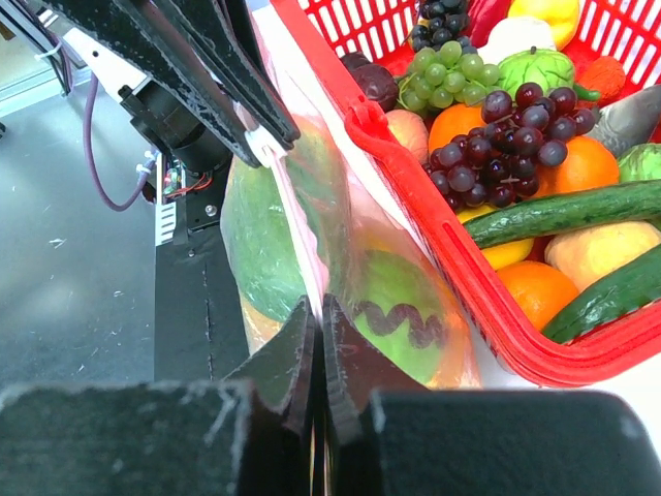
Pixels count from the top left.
[request] Quick one: depth of the point at [415, 143] (mm)?
[reply] 419
[request] ok so the point at [160, 254] and the point at [435, 235], which one is further away from the camera in this shot
[reply] point at [160, 254]
[request] What's the depth of the point at [197, 149] in this frame (mm)?
[reply] 523
[request] Let me check the distance from the point at [160, 254] to the point at [596, 185]. In mm, please.
[reply] 448
[request] how far between the point at [479, 23] and the point at [435, 235]
In mm, please.
[reply] 372
[request] Could you estimate how far the point at [596, 185] is from the camera (mm)?
[reply] 335
